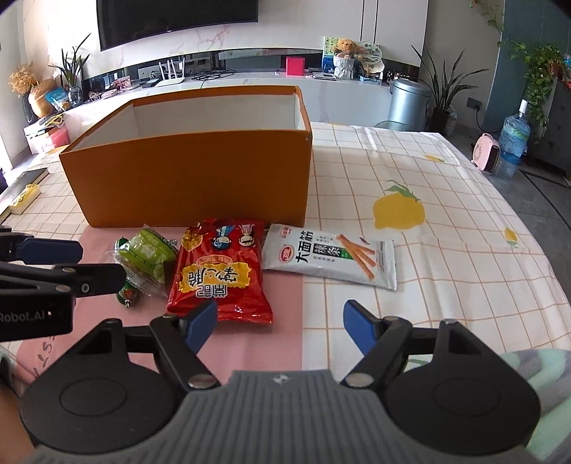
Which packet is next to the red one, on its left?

The green packet is next to the red one, on its left.

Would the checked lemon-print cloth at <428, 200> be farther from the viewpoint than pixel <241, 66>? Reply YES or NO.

NO

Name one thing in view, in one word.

Tablecloth

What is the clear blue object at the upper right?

It is a large plastic water bottle.

